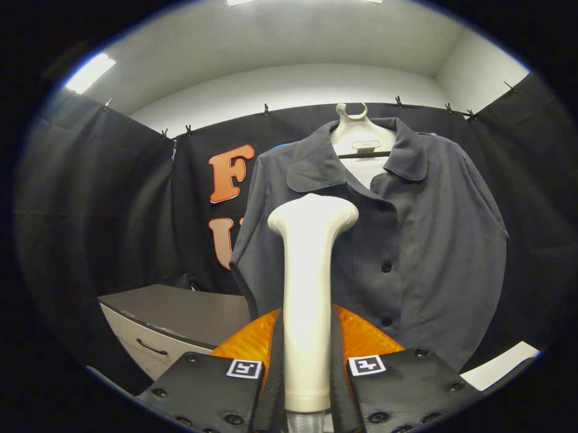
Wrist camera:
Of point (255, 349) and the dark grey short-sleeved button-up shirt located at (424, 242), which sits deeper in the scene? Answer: The dark grey short-sleeved button-up shirt located at (424, 242)
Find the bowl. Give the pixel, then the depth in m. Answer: I don't see any bowl in this image.
